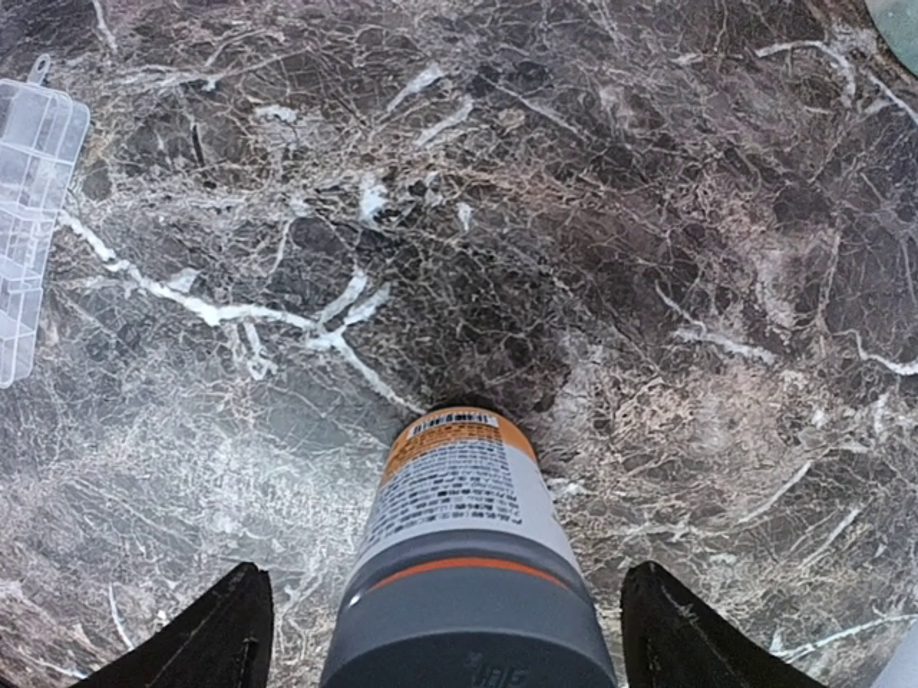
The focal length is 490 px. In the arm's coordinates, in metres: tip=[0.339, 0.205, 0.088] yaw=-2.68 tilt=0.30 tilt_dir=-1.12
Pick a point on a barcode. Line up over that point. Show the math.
Barcode: at (448, 419)
Going straight down, the gripper lands at: (447, 462)
Error right in the image ≈ 0.001 m
Error up in the image ≈ 0.022 m
Image right, in the arm's axes = (cos(yaw), sin(yaw)) = (cos(-2.68), sin(-2.68)) = (-0.895, -0.445)
Image up, in the arm's axes = (-sin(yaw), cos(yaw)) = (0.445, -0.895)
Move = error right × image right + error up × image up = 0.001 × (-0.895, -0.445) + 0.022 × (0.445, -0.895) = (0.009, -0.020) m
Goal = tip + move = (0.339, 0.205) + (0.009, -0.020) = (0.348, 0.185) m
Distance to move = √(0.009² + (-0.020)²) = 0.022 m
Lined up to begin with (within 0.02 m)? 0.022 ≥ 0.02, so no
